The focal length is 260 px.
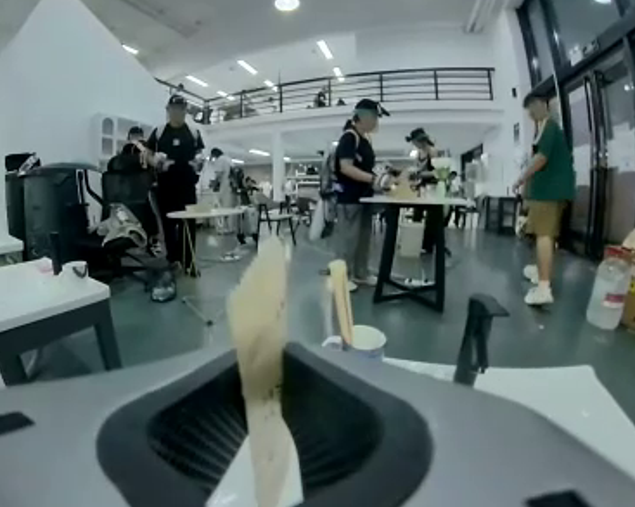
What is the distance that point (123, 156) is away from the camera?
180.5 centimetres

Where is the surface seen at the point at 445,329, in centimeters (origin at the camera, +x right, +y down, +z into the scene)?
(77.1, 46.4, 152.7)

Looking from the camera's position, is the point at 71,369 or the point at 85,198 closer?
the point at 71,369

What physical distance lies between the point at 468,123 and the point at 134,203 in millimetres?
6404

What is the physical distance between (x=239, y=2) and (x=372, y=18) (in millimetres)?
3297

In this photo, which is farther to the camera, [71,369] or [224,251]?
[224,251]

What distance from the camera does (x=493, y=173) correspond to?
16.597ft

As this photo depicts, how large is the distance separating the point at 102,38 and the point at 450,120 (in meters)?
6.684

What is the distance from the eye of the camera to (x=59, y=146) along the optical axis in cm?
199.2

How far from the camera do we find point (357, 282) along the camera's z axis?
2219 millimetres

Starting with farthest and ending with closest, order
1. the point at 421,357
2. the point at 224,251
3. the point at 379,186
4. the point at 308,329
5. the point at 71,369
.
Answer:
the point at 224,251, the point at 379,186, the point at 308,329, the point at 421,357, the point at 71,369

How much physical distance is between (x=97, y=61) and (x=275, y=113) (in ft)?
14.612

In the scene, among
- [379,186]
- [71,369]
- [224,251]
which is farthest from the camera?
[224,251]

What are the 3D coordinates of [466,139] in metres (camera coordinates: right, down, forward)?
(3.967, -2.837, 6.093)

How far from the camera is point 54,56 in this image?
1.573 meters

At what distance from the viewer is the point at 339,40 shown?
564.7 centimetres

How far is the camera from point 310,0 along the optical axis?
448.4cm

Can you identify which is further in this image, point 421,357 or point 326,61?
point 326,61

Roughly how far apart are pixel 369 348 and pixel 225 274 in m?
2.231

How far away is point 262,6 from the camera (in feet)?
15.082

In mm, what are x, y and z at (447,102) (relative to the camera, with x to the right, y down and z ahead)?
(2964, -3191, 4995)

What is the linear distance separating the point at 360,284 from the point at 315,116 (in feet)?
16.992

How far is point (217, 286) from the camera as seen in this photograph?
2.101m
